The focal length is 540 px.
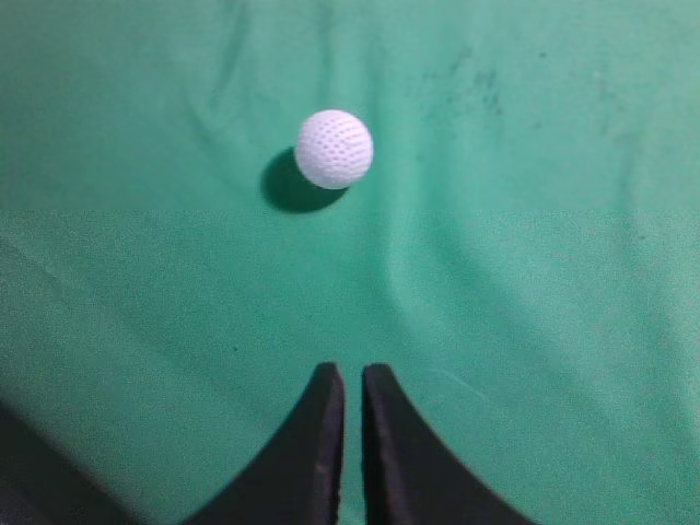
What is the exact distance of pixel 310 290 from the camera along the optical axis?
27.2cm

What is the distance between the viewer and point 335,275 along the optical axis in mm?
274

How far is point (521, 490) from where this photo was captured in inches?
9.60

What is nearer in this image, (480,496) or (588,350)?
(480,496)

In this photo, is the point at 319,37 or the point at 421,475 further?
the point at 319,37

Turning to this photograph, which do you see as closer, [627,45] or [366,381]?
[366,381]

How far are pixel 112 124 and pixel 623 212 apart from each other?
0.279 m

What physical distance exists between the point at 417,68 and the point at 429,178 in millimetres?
67

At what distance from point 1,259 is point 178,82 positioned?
0.133 m

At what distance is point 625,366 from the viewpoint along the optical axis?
0.255 metres

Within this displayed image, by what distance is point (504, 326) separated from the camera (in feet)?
0.865

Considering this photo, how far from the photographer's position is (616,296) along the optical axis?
0.264 m

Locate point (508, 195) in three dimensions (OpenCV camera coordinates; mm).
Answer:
(82, -25, 282)

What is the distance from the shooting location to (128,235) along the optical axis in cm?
28.2

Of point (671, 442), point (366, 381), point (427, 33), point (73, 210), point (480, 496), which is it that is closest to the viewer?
point (480, 496)

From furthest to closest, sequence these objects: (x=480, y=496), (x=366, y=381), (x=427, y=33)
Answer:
(x=427, y=33) → (x=366, y=381) → (x=480, y=496)

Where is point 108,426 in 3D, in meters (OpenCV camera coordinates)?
(-0.115, 0.086, 0.255)

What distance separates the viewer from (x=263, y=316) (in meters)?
0.268

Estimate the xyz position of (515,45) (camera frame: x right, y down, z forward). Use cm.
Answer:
(9.2, -11.2, 30.6)

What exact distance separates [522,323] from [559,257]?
3.9 centimetres

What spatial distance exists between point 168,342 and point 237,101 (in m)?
0.137

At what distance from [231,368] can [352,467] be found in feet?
0.242

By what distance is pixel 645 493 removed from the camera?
24.1cm
